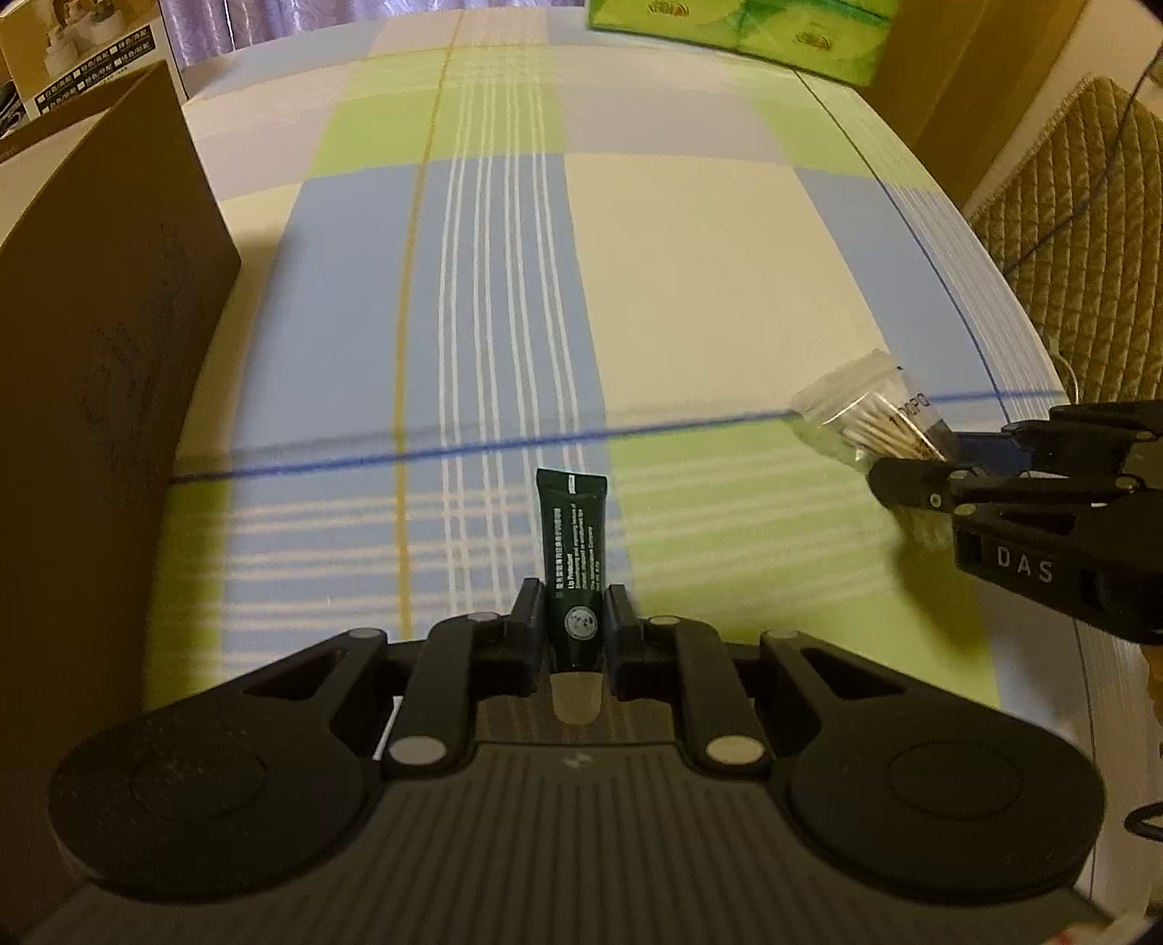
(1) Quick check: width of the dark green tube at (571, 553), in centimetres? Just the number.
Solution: 1.5
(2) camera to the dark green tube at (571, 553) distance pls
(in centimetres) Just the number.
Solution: 12.9
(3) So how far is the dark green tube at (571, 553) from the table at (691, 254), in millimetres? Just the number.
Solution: 157
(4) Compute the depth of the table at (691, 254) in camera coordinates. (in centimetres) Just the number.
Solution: 22.3
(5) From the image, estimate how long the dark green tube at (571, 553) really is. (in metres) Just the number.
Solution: 0.049
